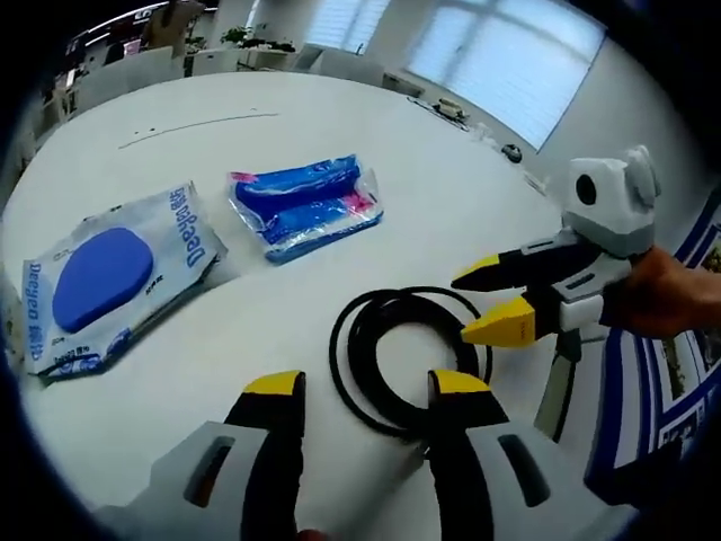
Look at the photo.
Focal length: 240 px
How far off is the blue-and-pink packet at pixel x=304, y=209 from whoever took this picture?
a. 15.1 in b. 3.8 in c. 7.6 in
c.
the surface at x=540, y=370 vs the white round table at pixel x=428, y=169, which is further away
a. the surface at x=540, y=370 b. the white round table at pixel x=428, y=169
b.
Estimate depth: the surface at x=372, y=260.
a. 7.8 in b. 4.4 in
a.
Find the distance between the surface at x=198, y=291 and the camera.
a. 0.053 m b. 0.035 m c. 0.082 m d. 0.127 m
d.
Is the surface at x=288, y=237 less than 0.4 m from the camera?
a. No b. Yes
b.
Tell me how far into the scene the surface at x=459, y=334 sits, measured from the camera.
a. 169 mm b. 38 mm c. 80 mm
a.
